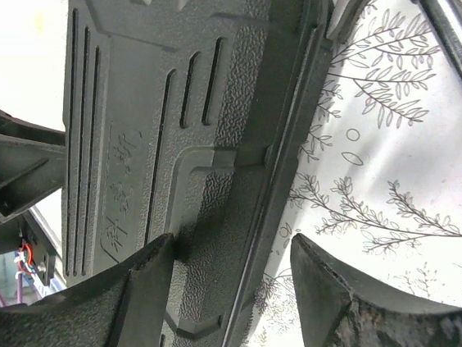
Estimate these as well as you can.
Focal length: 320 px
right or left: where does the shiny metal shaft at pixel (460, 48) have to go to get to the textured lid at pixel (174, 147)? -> left
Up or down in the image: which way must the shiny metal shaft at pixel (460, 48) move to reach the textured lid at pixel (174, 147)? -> down
